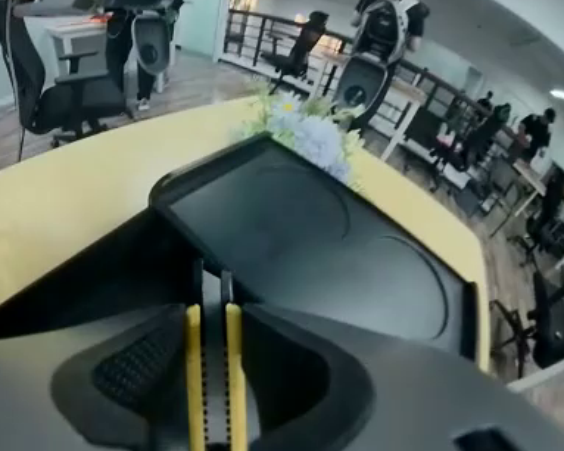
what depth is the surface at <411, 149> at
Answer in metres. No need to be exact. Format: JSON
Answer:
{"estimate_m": 2.73}
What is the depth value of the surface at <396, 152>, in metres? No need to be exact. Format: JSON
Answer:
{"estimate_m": 2.61}
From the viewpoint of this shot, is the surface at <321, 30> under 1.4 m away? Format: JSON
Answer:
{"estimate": false}
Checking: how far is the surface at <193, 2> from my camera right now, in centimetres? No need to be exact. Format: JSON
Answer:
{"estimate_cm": 230}
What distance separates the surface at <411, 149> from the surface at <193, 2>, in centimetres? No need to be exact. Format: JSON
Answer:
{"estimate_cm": 389}
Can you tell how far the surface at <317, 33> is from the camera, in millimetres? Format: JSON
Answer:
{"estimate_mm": 2122}
